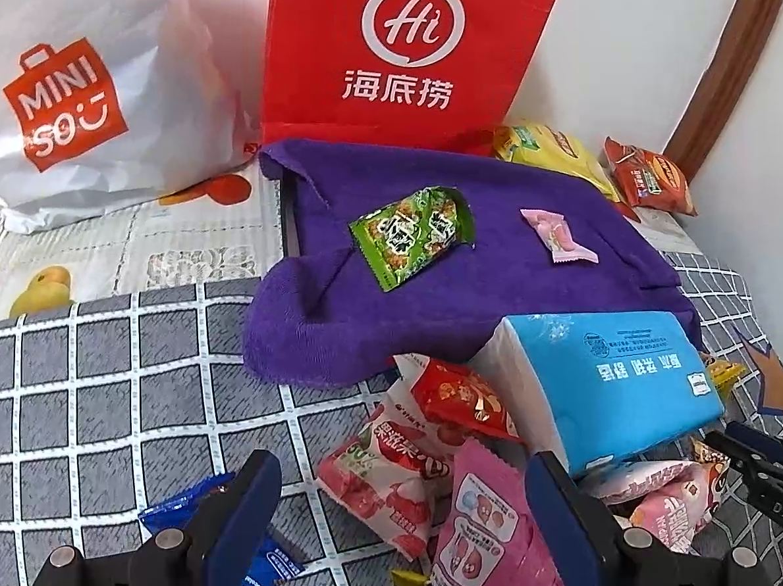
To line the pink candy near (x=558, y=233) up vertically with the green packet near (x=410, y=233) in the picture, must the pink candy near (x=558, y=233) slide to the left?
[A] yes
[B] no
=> A
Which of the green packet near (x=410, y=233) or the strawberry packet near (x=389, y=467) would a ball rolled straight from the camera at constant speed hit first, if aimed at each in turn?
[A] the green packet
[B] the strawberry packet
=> B
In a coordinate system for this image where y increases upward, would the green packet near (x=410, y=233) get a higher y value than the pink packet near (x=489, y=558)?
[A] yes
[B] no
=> A
